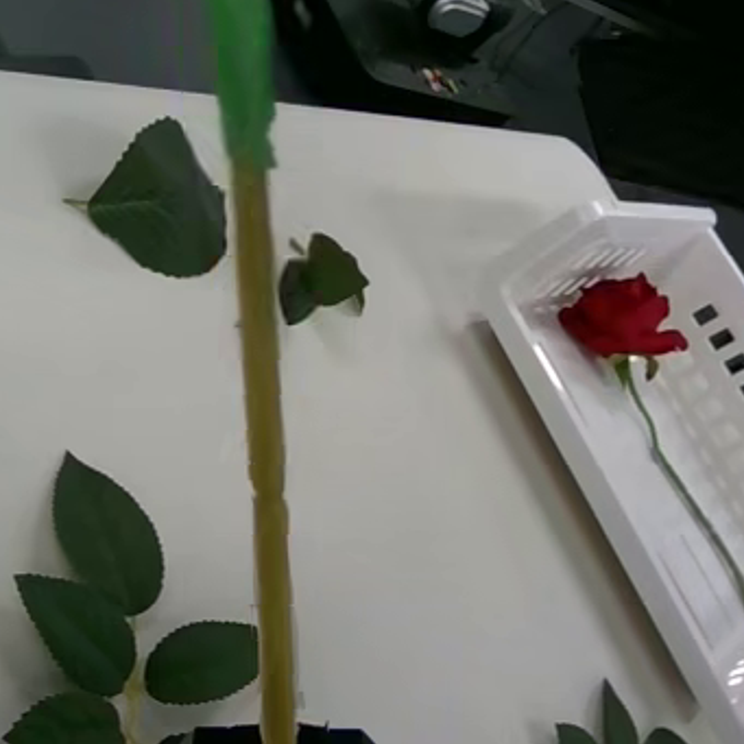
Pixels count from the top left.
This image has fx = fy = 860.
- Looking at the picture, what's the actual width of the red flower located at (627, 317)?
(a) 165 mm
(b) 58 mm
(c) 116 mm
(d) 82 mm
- (d) 82 mm
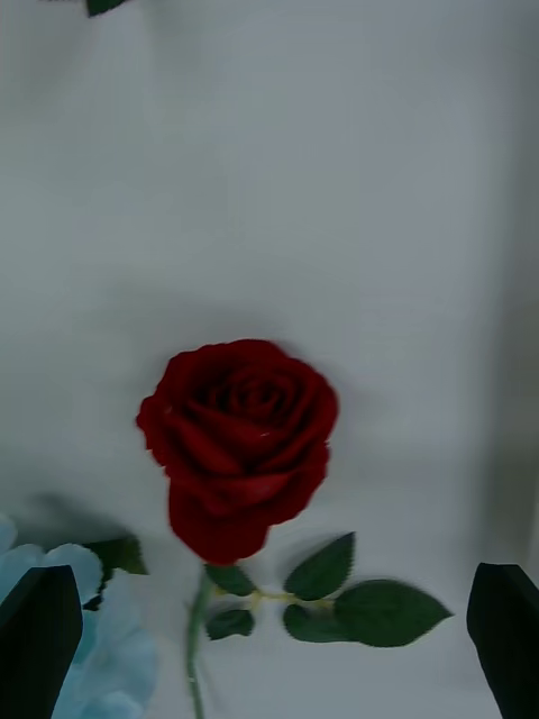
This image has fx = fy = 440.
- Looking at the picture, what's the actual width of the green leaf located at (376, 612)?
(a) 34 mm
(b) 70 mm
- (b) 70 mm
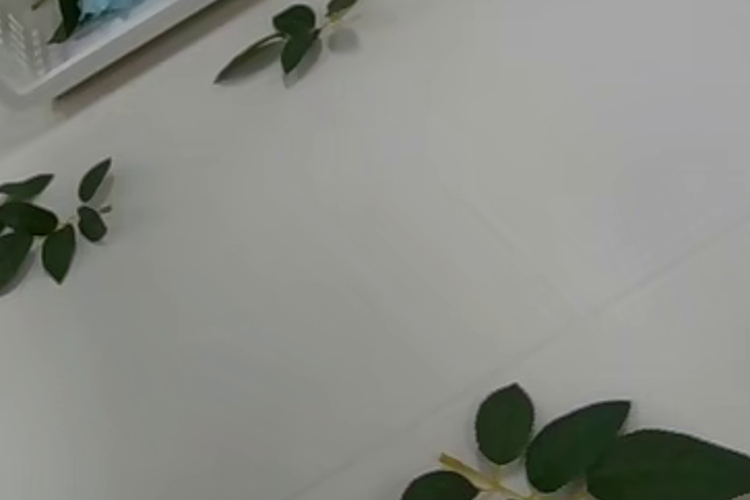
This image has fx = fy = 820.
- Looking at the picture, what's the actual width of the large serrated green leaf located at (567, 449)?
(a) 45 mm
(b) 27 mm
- (b) 27 mm
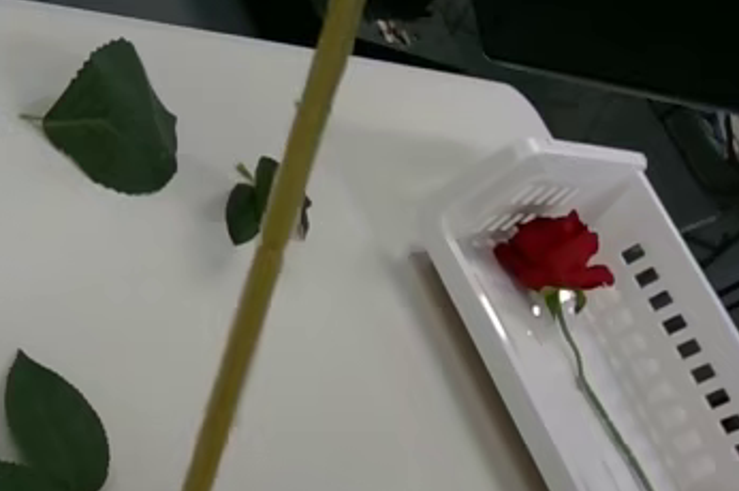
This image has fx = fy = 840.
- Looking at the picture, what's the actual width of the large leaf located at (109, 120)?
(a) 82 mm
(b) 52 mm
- (a) 82 mm
